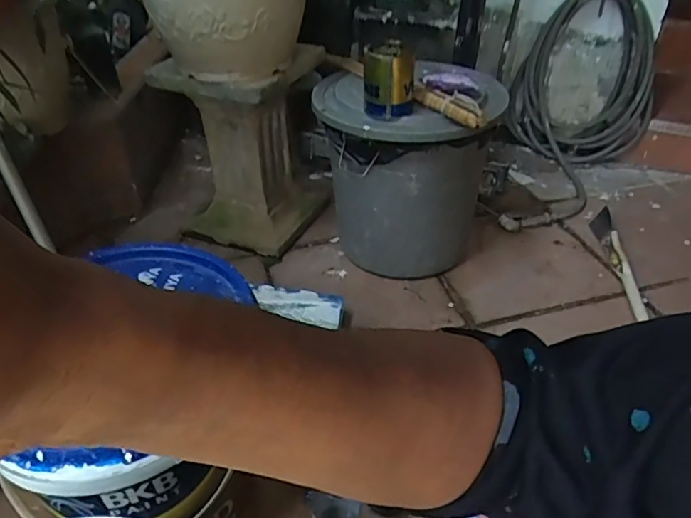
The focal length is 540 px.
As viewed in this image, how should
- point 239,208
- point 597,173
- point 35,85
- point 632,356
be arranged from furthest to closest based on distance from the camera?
point 597,173 → point 239,208 → point 35,85 → point 632,356

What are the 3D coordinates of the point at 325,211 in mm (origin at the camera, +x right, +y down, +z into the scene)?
(-54, -129, 1483)

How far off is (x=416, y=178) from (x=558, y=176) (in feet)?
2.134

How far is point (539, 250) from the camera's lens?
1312mm

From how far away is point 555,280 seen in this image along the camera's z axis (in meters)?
1.223

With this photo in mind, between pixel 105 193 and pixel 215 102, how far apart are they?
44.7 centimetres

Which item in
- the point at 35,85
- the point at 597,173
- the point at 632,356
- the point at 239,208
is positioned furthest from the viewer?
the point at 597,173

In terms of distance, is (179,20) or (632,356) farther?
(179,20)

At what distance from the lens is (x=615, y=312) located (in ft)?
3.863

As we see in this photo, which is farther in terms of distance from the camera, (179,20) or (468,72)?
(468,72)

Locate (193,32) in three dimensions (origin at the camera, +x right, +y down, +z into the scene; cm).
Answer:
(-28.8, -42.9, 102.9)

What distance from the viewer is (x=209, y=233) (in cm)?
143.0

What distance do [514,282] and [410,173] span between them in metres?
0.366

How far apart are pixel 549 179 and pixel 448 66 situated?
513 millimetres

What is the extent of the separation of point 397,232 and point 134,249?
58.6cm

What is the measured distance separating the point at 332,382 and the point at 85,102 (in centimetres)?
139.7

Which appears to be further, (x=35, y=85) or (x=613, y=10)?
(x=613, y=10)

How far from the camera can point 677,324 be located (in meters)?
0.257

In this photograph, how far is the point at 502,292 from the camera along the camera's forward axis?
1.206m

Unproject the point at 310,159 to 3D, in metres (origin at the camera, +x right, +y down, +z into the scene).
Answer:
(-0.104, -0.297, 1.627)

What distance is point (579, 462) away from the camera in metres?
0.247

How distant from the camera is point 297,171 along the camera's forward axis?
164.1 centimetres

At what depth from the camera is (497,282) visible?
1220mm
